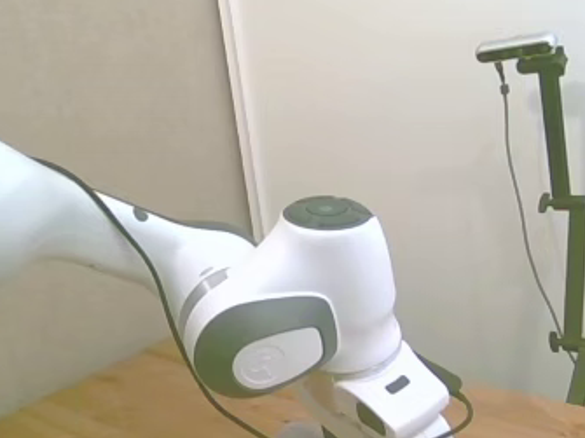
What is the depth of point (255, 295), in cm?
49.8
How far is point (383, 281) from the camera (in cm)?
53.0
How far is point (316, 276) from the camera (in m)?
0.507
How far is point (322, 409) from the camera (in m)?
0.664
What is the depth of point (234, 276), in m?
0.513
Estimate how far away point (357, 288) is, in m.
0.517
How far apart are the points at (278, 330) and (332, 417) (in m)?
0.199
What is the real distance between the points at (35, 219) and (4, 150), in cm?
4.5
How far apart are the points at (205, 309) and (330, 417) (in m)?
0.216
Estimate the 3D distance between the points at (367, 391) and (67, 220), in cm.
26.7
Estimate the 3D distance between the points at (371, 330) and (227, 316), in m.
0.120
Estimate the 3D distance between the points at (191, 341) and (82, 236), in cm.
11.9
